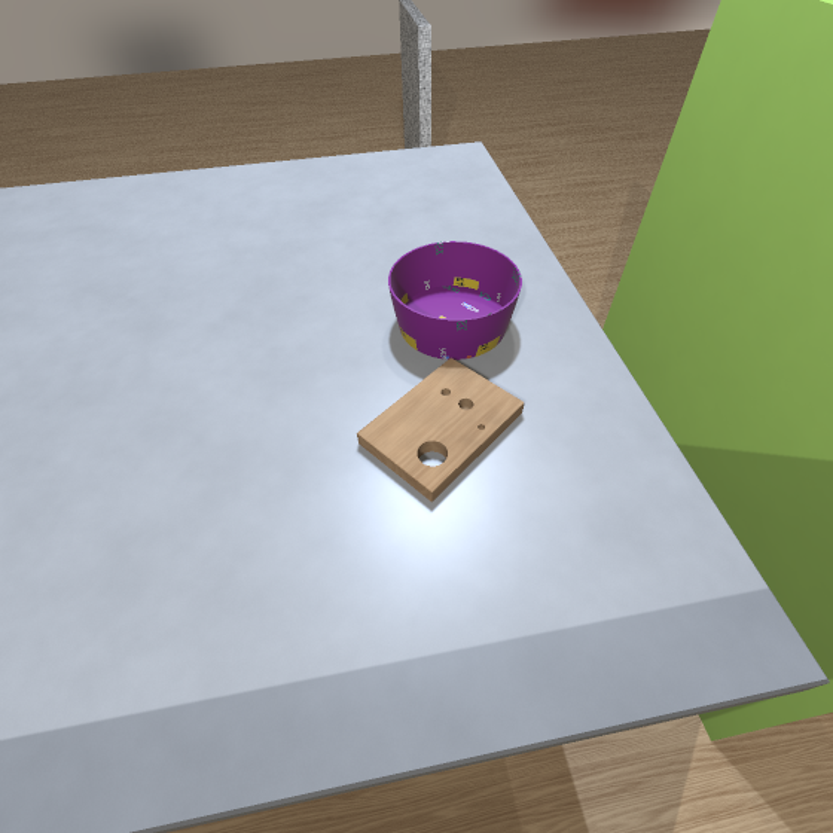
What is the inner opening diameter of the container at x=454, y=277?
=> 11.6 cm
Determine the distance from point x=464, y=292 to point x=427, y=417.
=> 17.7 cm
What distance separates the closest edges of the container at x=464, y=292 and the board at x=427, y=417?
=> 0.9 cm
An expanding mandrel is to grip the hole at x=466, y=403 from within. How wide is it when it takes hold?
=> 1.2 cm
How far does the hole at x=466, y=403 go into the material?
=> 0.7 cm
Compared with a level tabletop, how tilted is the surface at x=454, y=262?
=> 82°
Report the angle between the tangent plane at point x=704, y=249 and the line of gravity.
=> 0°
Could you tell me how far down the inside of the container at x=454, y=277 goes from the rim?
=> 4.6 cm
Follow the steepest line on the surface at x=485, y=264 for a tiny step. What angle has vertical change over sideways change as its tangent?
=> 83°
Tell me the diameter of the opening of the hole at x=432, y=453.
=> 2.3 cm
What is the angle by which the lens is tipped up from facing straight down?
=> 39°
